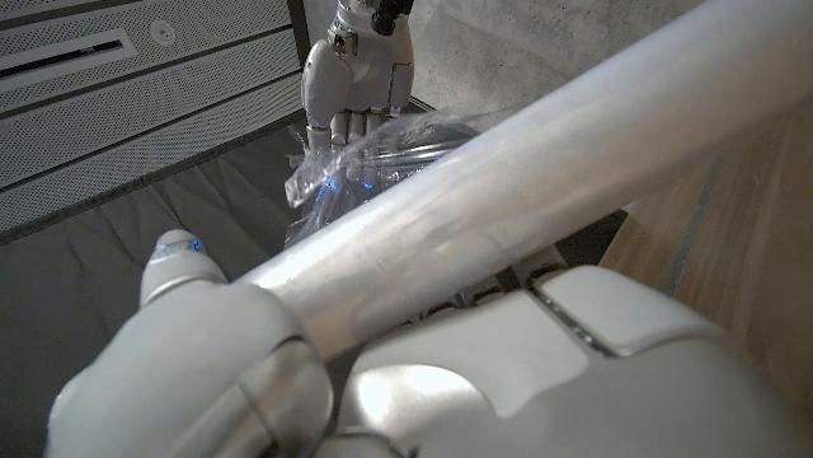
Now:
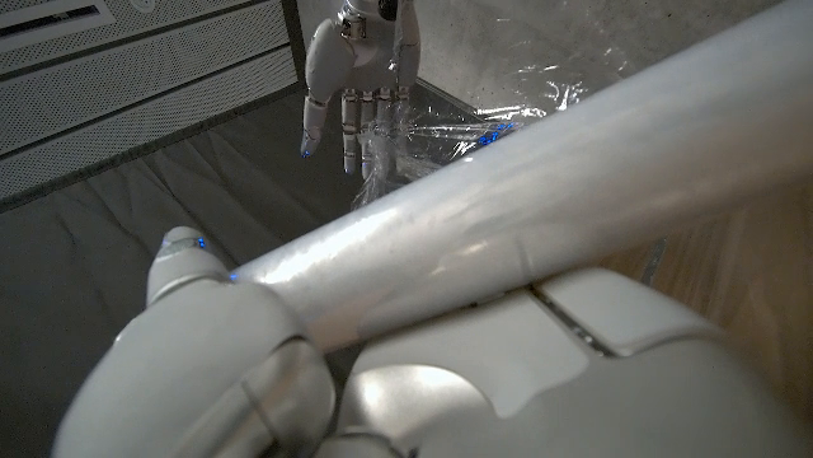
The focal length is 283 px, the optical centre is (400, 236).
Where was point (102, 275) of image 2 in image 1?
[107, 303]
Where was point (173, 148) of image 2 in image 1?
[182, 175]
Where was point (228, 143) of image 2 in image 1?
[235, 169]
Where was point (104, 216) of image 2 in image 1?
[113, 243]
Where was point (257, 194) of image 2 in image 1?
[262, 220]
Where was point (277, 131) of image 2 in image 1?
[284, 158]
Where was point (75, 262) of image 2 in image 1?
[82, 290]
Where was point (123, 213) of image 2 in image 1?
[131, 240]
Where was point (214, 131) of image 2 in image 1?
[222, 158]
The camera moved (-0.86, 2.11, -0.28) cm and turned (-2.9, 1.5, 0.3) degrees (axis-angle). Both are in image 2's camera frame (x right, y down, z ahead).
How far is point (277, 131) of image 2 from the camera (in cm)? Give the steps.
Same point in image 1: (284, 158)
Lens distortion: small, but non-square pixels can throw off triangulation
Depth ≈ 66.3 cm
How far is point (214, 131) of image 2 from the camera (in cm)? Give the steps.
Same point in image 1: (222, 158)
Lens distortion: small, but non-square pixels can throw off triangulation
Depth ≈ 62.5 cm
